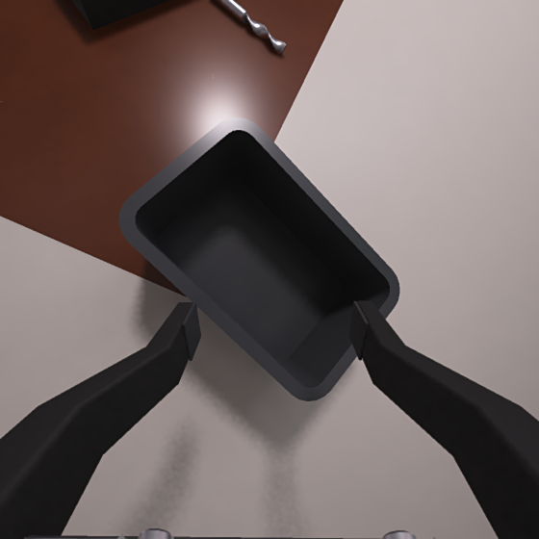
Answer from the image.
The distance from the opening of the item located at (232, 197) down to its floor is 0.066 meters.
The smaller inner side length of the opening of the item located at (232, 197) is 0.092 meters.
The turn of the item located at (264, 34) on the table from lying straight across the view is 33°.
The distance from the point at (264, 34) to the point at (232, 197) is 0.167 meters.
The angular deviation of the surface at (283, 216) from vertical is 1°.
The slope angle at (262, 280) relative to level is 0°.
